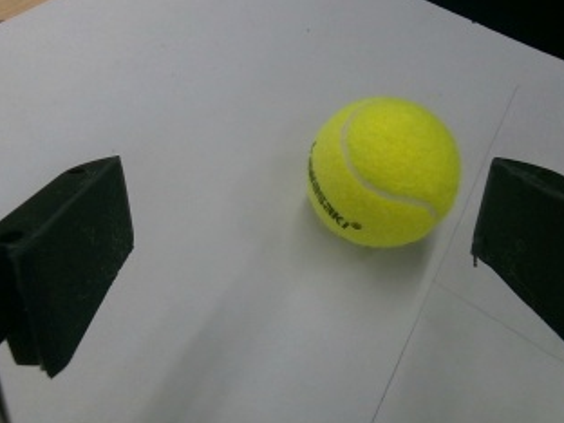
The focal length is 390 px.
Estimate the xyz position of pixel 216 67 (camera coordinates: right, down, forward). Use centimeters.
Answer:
(-4.3, -9.4, 25.4)

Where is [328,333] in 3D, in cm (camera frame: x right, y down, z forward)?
(2.0, 5.3, 16.9)

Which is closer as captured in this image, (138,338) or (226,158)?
(138,338)

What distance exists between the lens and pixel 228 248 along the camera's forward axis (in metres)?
0.184

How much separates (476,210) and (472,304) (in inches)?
2.28

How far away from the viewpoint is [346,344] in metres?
0.168

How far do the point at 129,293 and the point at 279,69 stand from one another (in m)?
0.174

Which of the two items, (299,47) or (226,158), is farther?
(299,47)

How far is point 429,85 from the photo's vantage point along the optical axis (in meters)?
0.275

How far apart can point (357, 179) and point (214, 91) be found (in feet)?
0.429

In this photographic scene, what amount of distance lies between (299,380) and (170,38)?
0.753ft

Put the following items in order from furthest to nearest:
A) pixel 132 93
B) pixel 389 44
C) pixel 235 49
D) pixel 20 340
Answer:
pixel 389 44
pixel 235 49
pixel 132 93
pixel 20 340

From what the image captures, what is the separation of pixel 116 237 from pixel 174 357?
0.271 feet

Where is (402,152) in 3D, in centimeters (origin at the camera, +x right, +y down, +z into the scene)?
(4.5, -2.2, 14.7)

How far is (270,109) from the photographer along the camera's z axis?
0.240m

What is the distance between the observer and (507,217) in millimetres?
87

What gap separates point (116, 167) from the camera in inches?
3.54

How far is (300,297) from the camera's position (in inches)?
6.95

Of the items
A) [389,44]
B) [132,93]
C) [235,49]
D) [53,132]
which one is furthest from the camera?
[389,44]

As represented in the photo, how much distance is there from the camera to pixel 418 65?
28.7 cm

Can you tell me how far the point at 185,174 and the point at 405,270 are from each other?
12.1 cm

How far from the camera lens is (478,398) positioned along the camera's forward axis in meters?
0.163

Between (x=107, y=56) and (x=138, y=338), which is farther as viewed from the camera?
(x=107, y=56)
